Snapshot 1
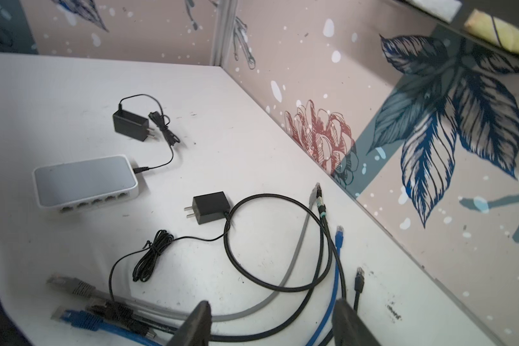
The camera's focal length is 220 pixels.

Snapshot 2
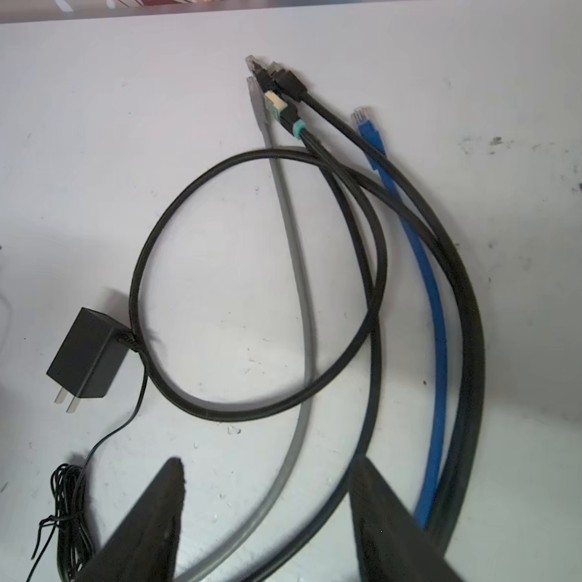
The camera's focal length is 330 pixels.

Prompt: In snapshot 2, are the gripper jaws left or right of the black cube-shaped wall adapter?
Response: right

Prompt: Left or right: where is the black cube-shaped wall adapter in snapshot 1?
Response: left

